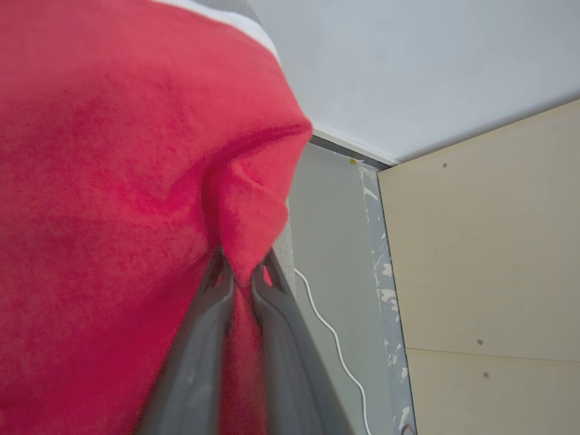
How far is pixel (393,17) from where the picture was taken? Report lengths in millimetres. Approximately 490 millimetres
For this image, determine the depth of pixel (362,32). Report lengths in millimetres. Approximately 511 millimetres
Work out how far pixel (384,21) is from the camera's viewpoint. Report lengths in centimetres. Approximately 49.6 centimetres
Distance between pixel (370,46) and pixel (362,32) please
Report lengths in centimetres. Approximately 3.8 centimetres
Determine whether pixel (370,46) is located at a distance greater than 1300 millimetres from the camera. No
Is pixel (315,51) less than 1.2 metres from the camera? Yes
